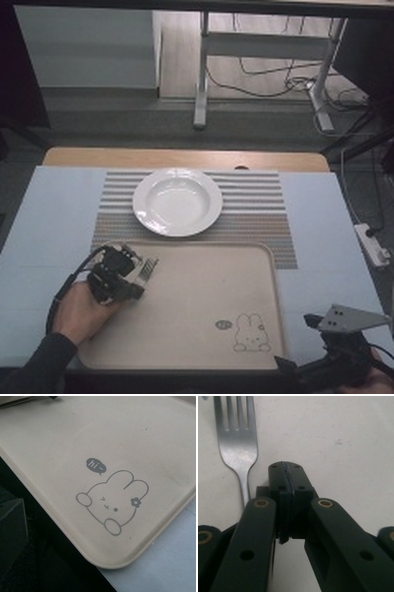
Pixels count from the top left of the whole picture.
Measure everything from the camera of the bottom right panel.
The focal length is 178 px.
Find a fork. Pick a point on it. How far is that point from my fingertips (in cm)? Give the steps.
Where the fingertips would meet: at (279, 486), depth ≈ 10.8 cm
Fork: at (237, 441), depth ≈ 11.0 cm
Forward = object depth - fingertip depth = 11.0 - 10.8 = 0.2 cm
Right of the fingertips ≈ -2.6 cm
Down from the fingertips ≈ -2.8 cm
Distance = √(forward² + right² + down²) = √(0.2² + (-2.6)² + (-2.8)²) = 3.8 cm
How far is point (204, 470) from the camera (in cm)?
10.6
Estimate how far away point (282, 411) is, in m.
0.116
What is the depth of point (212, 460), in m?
0.107
